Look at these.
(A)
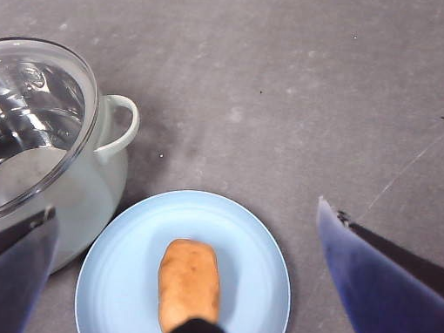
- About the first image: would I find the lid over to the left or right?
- left
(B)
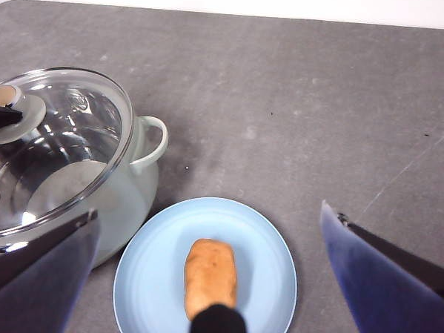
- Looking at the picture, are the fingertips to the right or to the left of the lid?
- right
